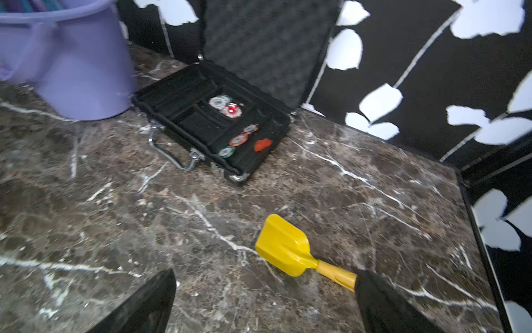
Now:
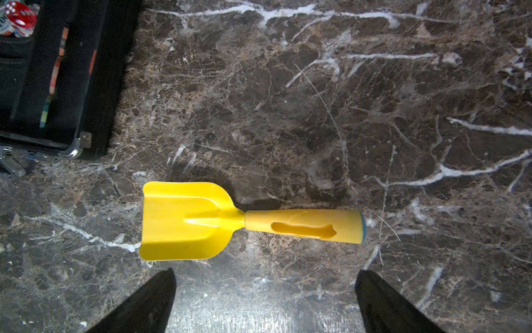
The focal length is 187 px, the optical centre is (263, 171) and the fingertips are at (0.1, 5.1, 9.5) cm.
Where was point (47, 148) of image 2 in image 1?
[225, 168]
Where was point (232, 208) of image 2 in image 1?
[307, 254]
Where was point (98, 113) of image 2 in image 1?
[254, 168]
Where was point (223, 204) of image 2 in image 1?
[302, 249]
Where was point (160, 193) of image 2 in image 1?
[276, 224]
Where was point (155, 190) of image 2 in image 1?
[274, 221]
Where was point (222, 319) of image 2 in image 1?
[281, 327]
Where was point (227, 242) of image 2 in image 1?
[301, 272]
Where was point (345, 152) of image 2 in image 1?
[374, 255]
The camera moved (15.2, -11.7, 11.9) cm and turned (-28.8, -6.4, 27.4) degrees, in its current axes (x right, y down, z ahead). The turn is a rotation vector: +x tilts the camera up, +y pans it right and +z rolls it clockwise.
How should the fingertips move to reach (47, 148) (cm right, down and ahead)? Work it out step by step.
In image 1: (225, 168)
Lens distortion: small
With the camera's turn undone = (225, 168) rotated by (28.8, 6.4, -27.4) degrees = (222, 85)
Disparity in x = 222 - 47 = 175 px
Pixels from centre = 222 - 263 = -41 px
Depth = (focal length * move right - pixels from centre * move ahead) / disparity = (187 * 15.2 - (-41) * 11.9) / 175 = (2842.4 - (-487.9)) / 175 = 3330.3 / 175 = 19.0 cm
Right of the camera ~ -22.1 cm
Down from the camera ~ -2.2 cm
From the fingertips = (right, down, depth) - fingertips = (-22.1, -2.2, 19.0) - (0.1, 5.1, 9.5) = (-22.2, -7.3, 9.5) cm
Would the fingertips close on that exact spot? no
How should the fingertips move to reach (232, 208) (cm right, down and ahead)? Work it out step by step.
In image 1: (307, 254)
Lens distortion: small
With the camera's turn undone = (307, 254) rotated by (28.8, 6.4, -27.4) degrees = (337, 126)
Disparity in x = 337 - 232 = 105 px
Pixels from centre = 337 - 263 = 74 px
Depth = (focal length * move right - pixels from centre * move ahead) / disparity = (187 * 15.2 - 74 * 11.9) / 105 = (2842.4 - 880.6) / 105 = 1961.8 / 105 = 18.7 cm
Right of the camera ~ -3.1 cm
Down from the camera ~ 3.5 cm
From the fingertips = (right, down, depth) - fingertips = (-3.1, 3.5, 18.7) - (0.1, 5.1, 9.5) = (-3.2, -1.6, 9.2) cm
Would the fingertips close on that exact spot? no
